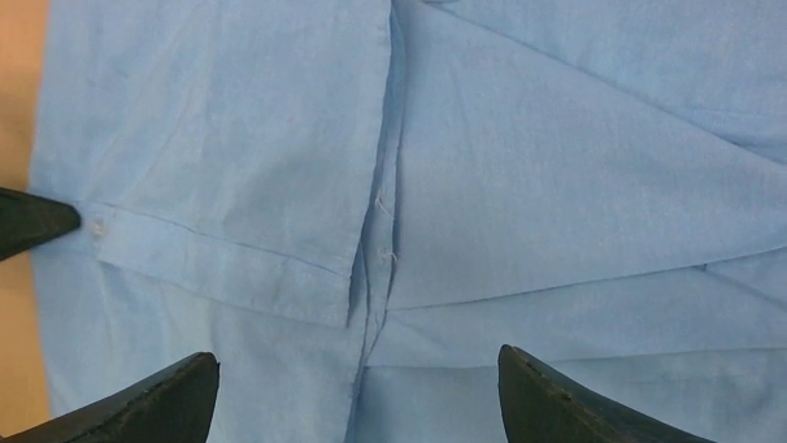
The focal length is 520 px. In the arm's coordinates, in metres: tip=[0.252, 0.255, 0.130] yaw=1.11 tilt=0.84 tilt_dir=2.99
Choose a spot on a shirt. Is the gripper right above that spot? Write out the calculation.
Shirt: pixel (540, 176)
Where the gripper would land: (425, 324)
Error right in the image: about 0.048 m
Error up in the image: about 0.062 m
Image right, in the arm's axes = (cos(yaw), sin(yaw)) = (cos(1.11), sin(1.11)) = (0.445, 0.896)
Image up, in the arm's axes = (-sin(yaw), cos(yaw)) = (-0.896, 0.445)
Move = error right * image right + error up * image up = 0.048 * (0.445, 0.896) + 0.062 * (-0.896, 0.445) = (-0.034, 0.071) m
Goal = tip + move = (0.252, 0.255) + (-0.034, 0.071) = (0.218, 0.326) m
Length of the move = sqrt((-0.034)^2 + 0.071^2) = 0.079 m
Lined up (within 0.02 m)? 0.079 >= 0.02, so no
